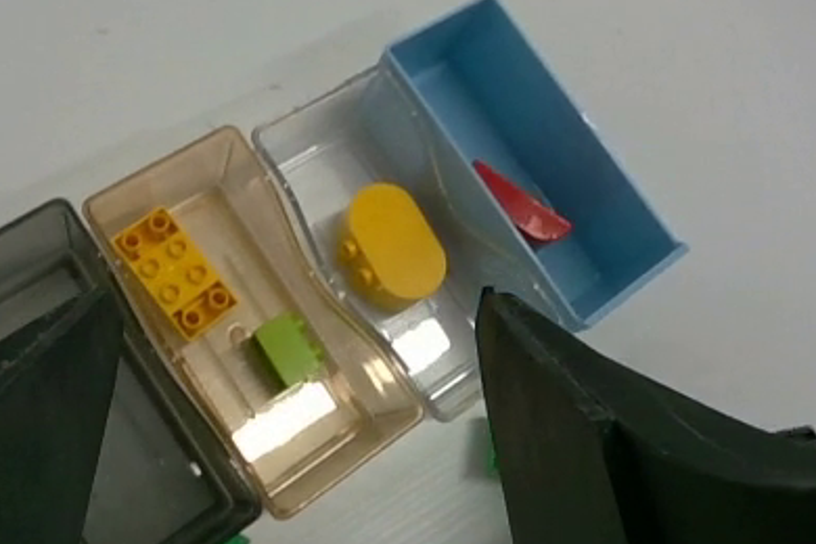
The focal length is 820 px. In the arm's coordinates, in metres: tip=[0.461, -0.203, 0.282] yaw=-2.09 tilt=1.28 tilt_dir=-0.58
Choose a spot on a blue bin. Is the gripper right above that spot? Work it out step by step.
Blue bin: at (471, 72)
Spot straight below the gripper: (211, 454)
Gap right in the image ≈ 0.141 m
Gap up in the image ≈ 0.217 m
Image right, in the arm's axes = (cos(yaw), sin(yaw)) = (cos(-2.09), sin(-2.09)) = (-0.496, -0.868)
Image up, in the arm's axes = (-sin(yaw), cos(yaw)) = (0.868, -0.496)
Move = gap right × image right + gap up × image up = 0.141 × (-0.496, -0.868) + 0.217 × (0.868, -0.496) = (0.118, -0.230) m
New position = tip + move = (0.461, -0.203) + (0.118, -0.230) = (0.579, -0.433) m
Distance to move = √(0.118² + (-0.230)²) = 0.259 m
Lined up (within 0.02 m)? 0.259 ≥ 0.02, so no
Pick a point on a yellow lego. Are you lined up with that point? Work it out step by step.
Yellow lego: at (160, 254)
Spot straight below the gripper: (211, 454)
Gap right in the image ≈ -0.028 m
Gap up in the image ≈ 0.096 m
Image right, in the arm's axes = (cos(yaw), sin(yaw)) = (cos(-2.09), sin(-2.09)) = (-0.496, -0.868)
Image up, in the arm's axes = (-sin(yaw), cos(yaw)) = (0.868, -0.496)
Move = gap right × image right + gap up × image up = -0.028 × (-0.496, -0.868) + 0.096 × (0.868, -0.496) = (0.097, -0.023) m
New position = tip + move = (0.461, -0.203) + (0.097, -0.023) = (0.558, -0.226) m
Distance to move = √(0.097² + (-0.023)²) = 0.100 m
Lined up (within 0.02 m)? 0.100 ≥ 0.02, so no
